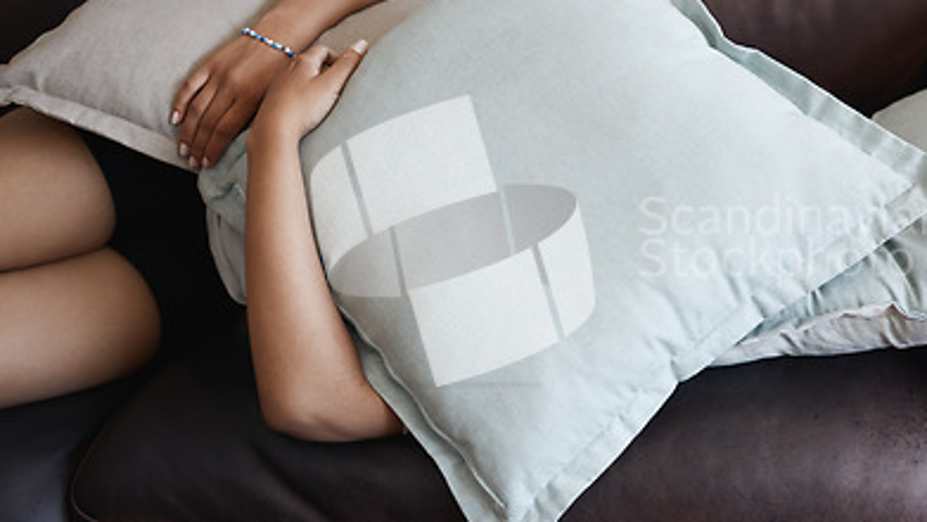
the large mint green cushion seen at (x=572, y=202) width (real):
0.5 m
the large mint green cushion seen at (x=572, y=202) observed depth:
1.2 m
